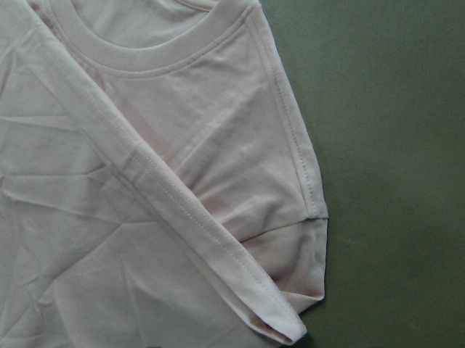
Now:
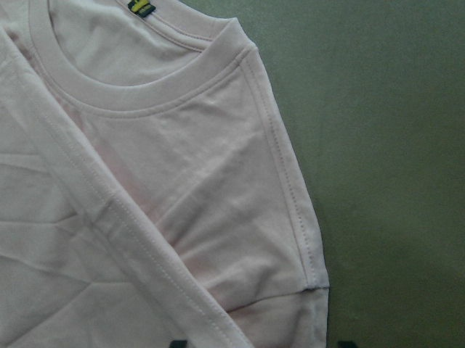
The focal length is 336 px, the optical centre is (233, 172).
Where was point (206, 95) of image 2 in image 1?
[215, 52]
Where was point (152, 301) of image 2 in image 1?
[175, 236]
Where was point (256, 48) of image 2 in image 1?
[259, 5]
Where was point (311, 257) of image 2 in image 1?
[311, 191]
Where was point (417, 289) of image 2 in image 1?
[405, 216]
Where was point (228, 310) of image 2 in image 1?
[240, 241]
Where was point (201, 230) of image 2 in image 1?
[215, 174]
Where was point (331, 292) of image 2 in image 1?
[330, 222]
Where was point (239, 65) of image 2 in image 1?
[244, 22]
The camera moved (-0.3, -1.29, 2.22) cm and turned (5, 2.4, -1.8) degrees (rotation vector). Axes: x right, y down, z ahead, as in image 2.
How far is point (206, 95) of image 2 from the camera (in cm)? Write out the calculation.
In image 1: (215, 52)
Lens distortion: small
Without the rotation = (215, 52) rotated by (-5, -2.4, 1.8) degrees = (205, 83)
Shift in y = 83 - 95 = -12 px
Pixels from centre = 83 - 172 = -89 px
Depth = (focal length × move down - pixels from centre × move ahead) / shift = (336 × (-1.29) - (-89) × 2.22) / (-12) = (-433.44 - (-197.58)) / (-12) = -235.86 / (-12) = 19.7 cm
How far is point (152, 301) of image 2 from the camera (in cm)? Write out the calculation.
In image 1: (175, 236)
Lens distortion: small
Without the rotation = (175, 236) rotated by (-5, -2.4, 1.8) degrees = (157, 266)
Shift in y = 266 - 301 = -35 px
Pixels from centre = 266 - 172 = 94 px
Depth = (focal length × move down - pixels from centre × move ahead) / shift = (336 × (-1.29) - 94 × 2.22) / (-35) = (-433.44 - 208.68) / (-35) = -642.12 / (-35) = 18.3 cm
